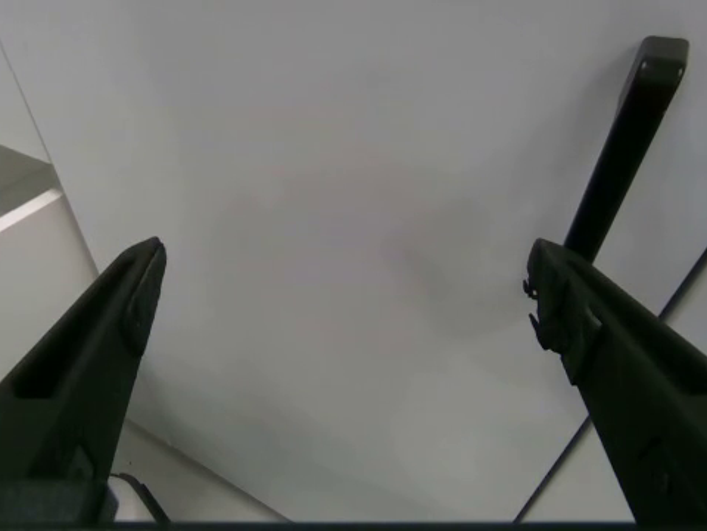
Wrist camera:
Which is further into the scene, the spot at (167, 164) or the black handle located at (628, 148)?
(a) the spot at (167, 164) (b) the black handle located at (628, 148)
(a) the spot at (167, 164)
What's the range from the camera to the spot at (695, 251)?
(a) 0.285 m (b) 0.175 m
(b) 0.175 m
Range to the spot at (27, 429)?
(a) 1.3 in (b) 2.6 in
(b) 2.6 in
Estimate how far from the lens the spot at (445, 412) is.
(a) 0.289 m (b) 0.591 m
(a) 0.289 m
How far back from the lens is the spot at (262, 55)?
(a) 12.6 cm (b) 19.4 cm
(b) 19.4 cm
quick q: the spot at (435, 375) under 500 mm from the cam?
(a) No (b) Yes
(b) Yes
